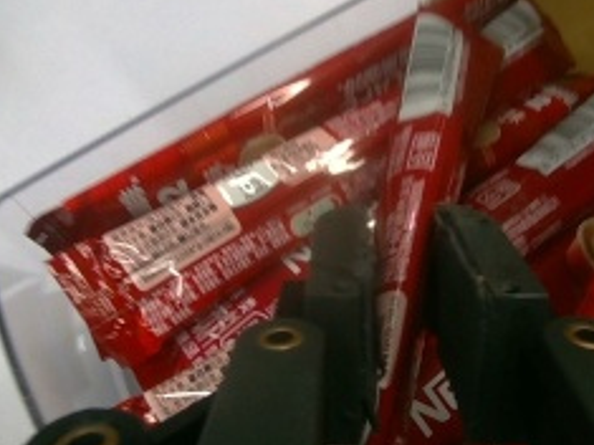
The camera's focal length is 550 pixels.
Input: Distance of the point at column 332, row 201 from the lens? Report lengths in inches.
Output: 5.0 inches
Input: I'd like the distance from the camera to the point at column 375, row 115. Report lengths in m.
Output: 0.134 metres
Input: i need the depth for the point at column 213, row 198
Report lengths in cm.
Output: 12.3 centimetres
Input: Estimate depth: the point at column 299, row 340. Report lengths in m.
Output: 0.067 metres
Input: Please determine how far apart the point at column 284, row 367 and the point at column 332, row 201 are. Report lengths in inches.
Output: 2.7 inches
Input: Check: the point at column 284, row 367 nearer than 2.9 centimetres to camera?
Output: No
